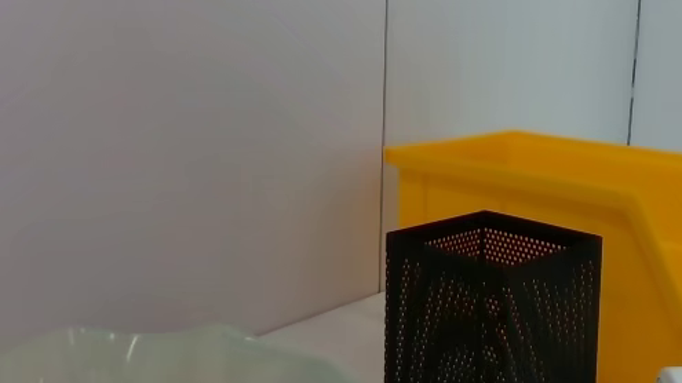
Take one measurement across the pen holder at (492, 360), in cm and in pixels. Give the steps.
Physical size ≈ 9.6 cm
Opposite edges: (384, 342), (597, 345)
Size in pixels = √((597 − 384)² + (345 − 342)²) = 213 px
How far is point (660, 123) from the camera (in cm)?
89.1
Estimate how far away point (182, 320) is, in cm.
48.7
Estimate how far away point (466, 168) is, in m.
0.494
